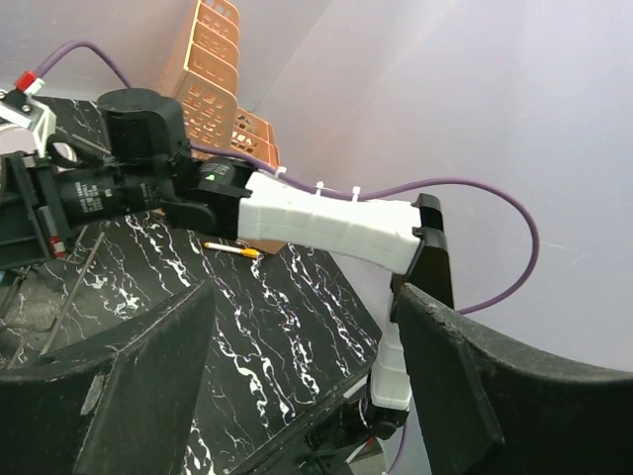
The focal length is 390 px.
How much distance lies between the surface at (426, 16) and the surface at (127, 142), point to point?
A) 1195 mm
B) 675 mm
B
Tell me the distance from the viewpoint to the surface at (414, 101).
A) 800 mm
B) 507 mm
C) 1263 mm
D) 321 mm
A
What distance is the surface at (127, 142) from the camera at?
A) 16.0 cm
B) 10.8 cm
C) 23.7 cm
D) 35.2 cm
D
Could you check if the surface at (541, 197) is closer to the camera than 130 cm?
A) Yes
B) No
A
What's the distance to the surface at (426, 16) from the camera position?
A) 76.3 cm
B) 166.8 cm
A
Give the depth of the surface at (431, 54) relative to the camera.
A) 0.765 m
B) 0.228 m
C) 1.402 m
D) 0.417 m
A
